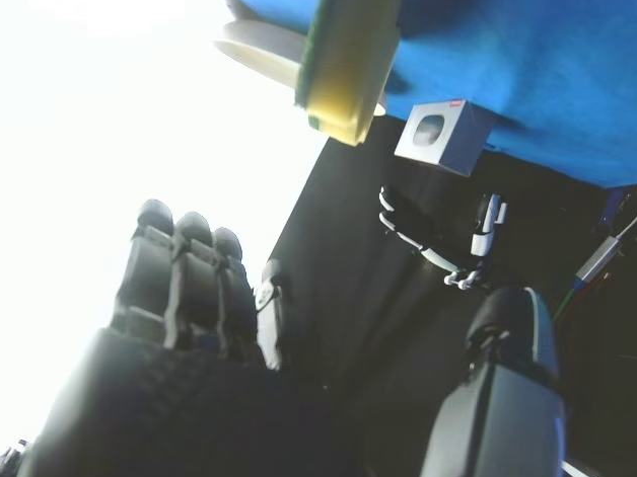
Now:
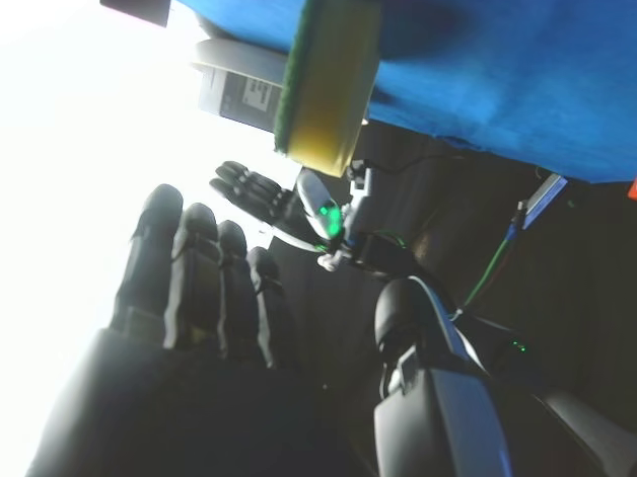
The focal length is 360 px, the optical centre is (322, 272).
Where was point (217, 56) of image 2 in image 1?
[245, 35]
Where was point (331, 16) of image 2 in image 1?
out of view
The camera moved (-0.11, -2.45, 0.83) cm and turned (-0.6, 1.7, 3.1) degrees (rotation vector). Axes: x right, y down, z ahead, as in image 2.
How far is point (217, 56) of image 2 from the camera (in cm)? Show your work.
Same point in image 1: (245, 35)
Lens distortion: too large to triangulate
Depth by eye ≈ 26.7 cm
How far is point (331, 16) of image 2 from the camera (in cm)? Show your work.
Same point in image 1: out of view, so can't triangulate
Depth by eye ≈ 13.0 cm
